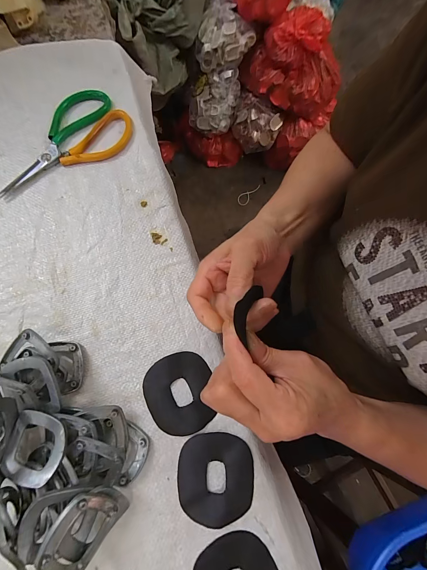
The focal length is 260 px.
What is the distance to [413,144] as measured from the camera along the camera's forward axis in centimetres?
21.0

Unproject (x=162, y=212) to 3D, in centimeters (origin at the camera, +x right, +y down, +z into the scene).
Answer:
(-6.8, -9.1, 33.4)

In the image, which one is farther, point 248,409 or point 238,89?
point 238,89

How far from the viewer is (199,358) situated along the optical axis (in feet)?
0.95

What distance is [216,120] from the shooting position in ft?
3.45

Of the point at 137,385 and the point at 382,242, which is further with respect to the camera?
the point at 137,385

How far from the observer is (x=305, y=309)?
1.251 ft

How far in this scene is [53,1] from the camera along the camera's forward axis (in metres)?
0.41

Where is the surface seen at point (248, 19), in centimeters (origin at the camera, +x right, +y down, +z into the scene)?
(10.7, -86.0, 89.5)

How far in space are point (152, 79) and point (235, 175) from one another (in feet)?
2.61

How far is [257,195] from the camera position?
1.20 meters

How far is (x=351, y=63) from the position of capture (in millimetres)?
1534

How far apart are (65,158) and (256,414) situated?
1.215 ft

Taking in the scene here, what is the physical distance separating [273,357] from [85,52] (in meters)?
0.49

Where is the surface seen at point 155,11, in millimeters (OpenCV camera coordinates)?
(-181, -821, 805)

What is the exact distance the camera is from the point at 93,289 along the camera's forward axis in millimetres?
302

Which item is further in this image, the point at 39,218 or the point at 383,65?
the point at 39,218

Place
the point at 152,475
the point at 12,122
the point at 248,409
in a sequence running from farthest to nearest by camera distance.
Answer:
the point at 12,122
the point at 152,475
the point at 248,409

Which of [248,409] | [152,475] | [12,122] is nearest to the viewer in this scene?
[248,409]

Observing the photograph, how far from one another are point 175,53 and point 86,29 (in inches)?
25.11

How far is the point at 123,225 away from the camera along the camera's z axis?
325 mm

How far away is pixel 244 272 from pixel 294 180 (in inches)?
5.93

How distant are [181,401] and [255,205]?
1.04 m
